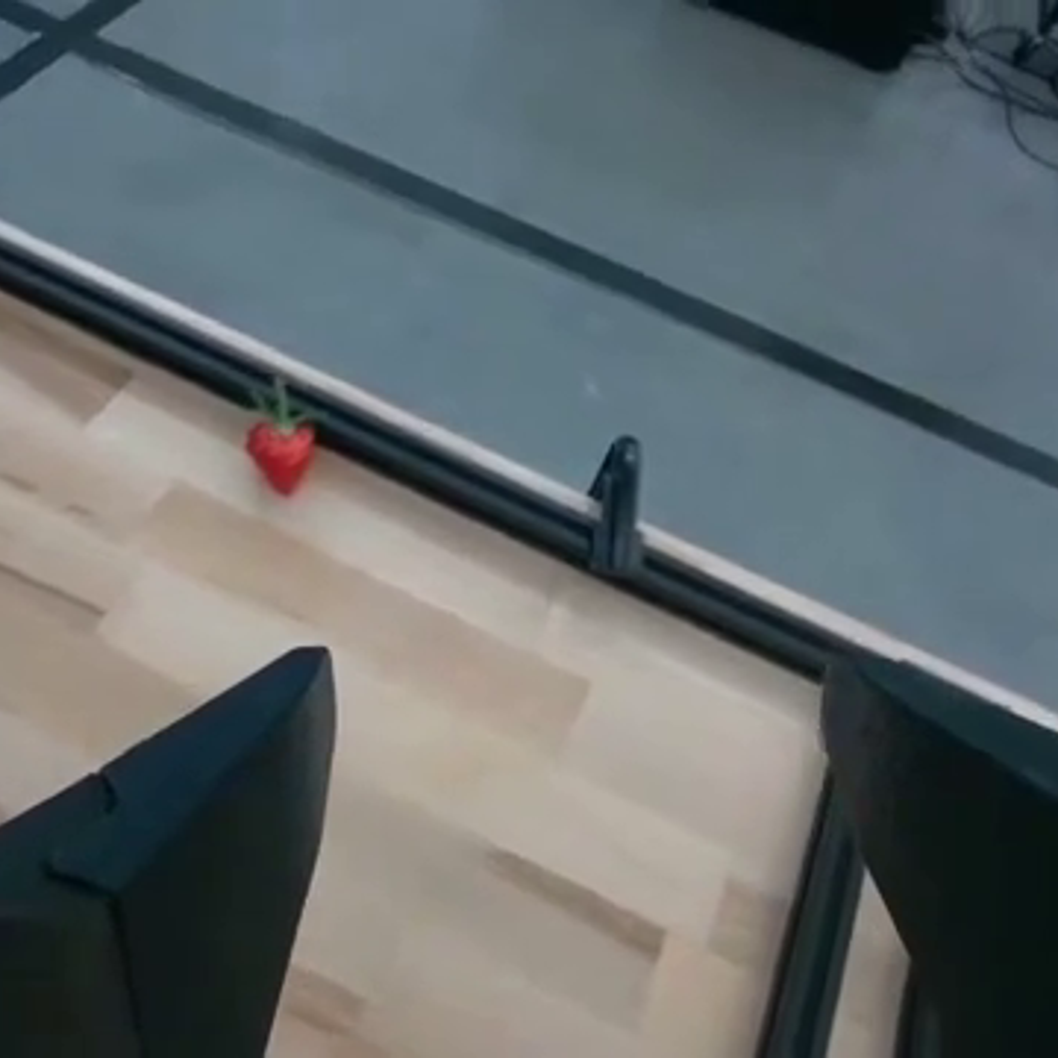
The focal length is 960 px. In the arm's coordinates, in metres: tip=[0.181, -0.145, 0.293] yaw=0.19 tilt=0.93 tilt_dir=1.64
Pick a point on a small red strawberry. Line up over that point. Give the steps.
Small red strawberry: at (280, 439)
Where the gripper would land: (426, 994)
Gap right in the picture ≈ -0.084 m
Gap up in the picture ≈ 0.237 m
Picture right, in the arm's axes = (cos(yaw), sin(yaw)) = (cos(0.19), sin(0.19)) = (0.982, 0.189)
Picture up, in the arm's axes = (-sin(yaw), cos(yaw)) = (-0.189, 0.982)
Move = gap right × picture right + gap up × picture up = -0.084 × (0.982, 0.189) + 0.237 × (-0.189, 0.982) = (-0.127, 0.217) m
Goal = tip + move = (0.181, -0.145) + (-0.127, 0.217) = (0.054, 0.072) m
Distance to move = √((-0.127)² + 0.217²) = 0.251 m
Lined up already (within 0.02 m)? 0.251 ≥ 0.02, so no
